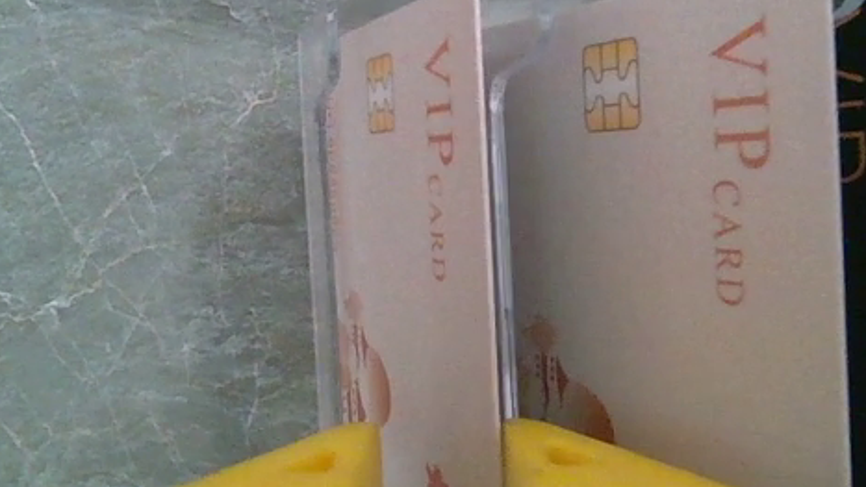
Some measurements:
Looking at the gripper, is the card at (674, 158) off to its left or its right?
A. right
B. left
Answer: A. right
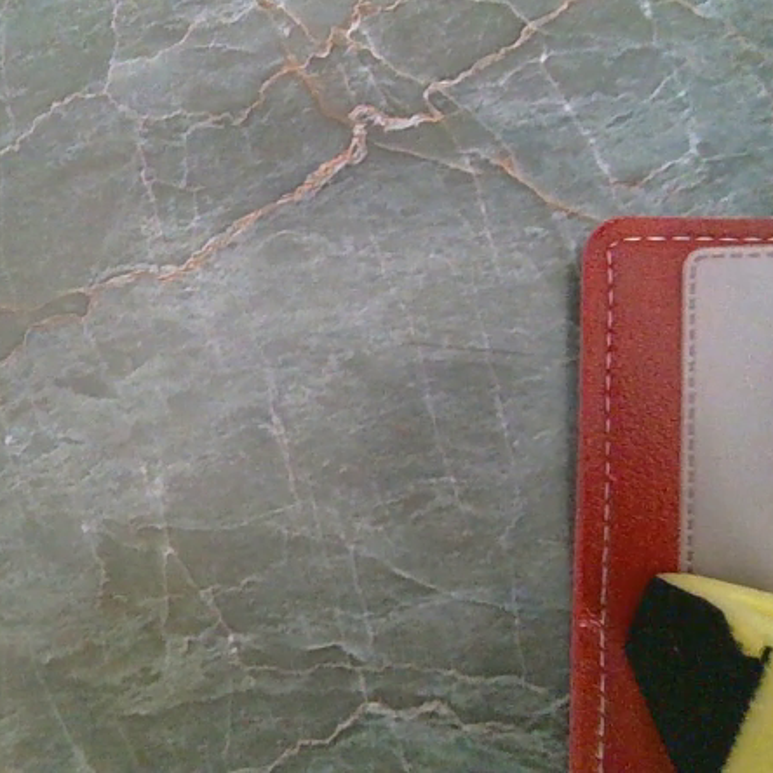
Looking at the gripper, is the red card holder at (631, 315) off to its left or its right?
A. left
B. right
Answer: B. right
